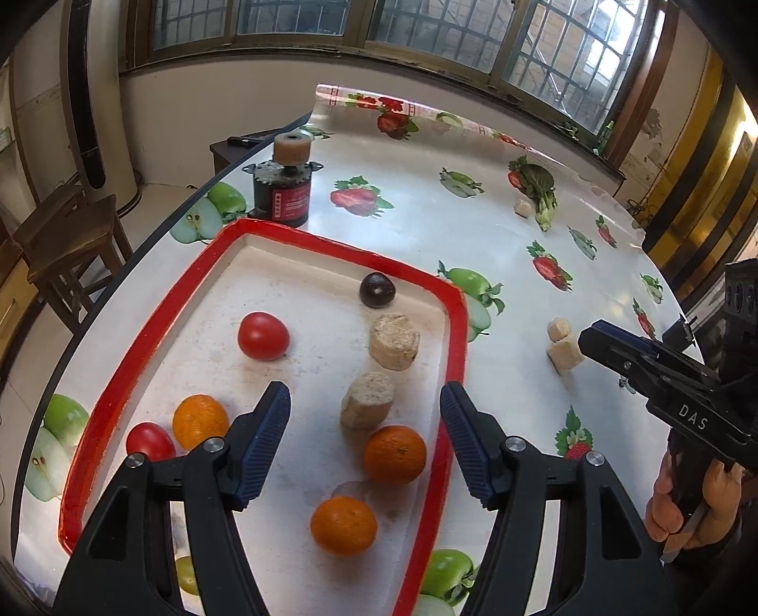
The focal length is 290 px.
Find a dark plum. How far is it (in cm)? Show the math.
Pixel: (377, 290)
Endpoints: (362, 280), (390, 302)
Apparent span = √((390 - 362)² + (302 - 280)²) = 36 px
Real span ≈ 2.8 cm
Depth = focal length · real span / apparent span = 290 · 2.8 / 36 = 22.6 cm
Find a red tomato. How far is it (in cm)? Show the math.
Pixel: (263, 336)
Endpoints: (238, 329), (289, 345)
Apparent span = √((289 - 238)² + (345 - 329)²) = 53 px
Real span ≈ 3.4 cm
Depth = focal length · real span / apparent span = 290 · 3.4 / 53 = 18.6 cm
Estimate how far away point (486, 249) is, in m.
0.32
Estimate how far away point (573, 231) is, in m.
0.44
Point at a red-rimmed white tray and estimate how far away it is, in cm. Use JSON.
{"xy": [142, 341], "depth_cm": 15.0}
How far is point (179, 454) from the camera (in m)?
0.14
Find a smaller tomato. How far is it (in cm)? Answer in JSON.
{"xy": [149, 441], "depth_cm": 11.7}
